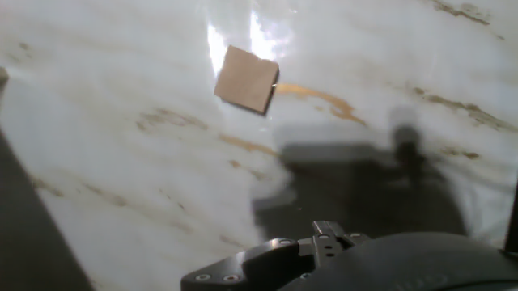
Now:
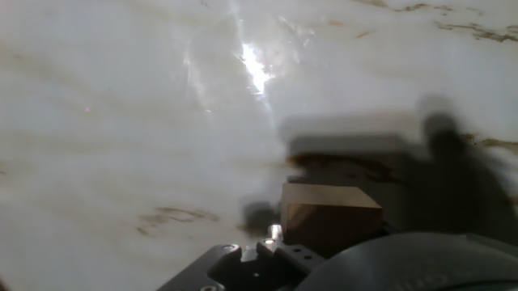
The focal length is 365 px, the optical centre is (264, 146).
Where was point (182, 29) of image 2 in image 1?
out of view
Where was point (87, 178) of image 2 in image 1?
[101, 73]
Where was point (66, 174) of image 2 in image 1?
[84, 67]
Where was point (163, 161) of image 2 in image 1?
[167, 70]
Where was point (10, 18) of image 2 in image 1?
out of view
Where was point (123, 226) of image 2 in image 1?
[125, 120]
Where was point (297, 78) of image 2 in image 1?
[290, 19]
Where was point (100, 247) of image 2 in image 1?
[103, 134]
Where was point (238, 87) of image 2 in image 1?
[240, 18]
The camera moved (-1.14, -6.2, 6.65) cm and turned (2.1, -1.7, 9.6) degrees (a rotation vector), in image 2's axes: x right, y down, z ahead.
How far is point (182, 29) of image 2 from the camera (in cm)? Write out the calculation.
Match in image 1: out of view, so can't triangulate
Depth by eye ≈ 30.9 cm
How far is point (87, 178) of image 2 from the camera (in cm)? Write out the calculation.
Match in image 1: (101, 73)
Lens distortion: small
Without the rotation = (101, 73) rotated by (-2.1, 1.7, -9.6) degrees = (106, 114)
Shift in y = 114 − 178 = -64 px
Pixels from centre = 114 − 146 = -32 px
Depth = (focal length × move down − pixels from centre × move ahead) ÷ shift = (365 × (-6.2) − (-32) × 6.65) ÷ (-64) = (-2263 − (-212.8)) ÷ (-64) = -2050.2 ÷ (-64) = 32.0 cm
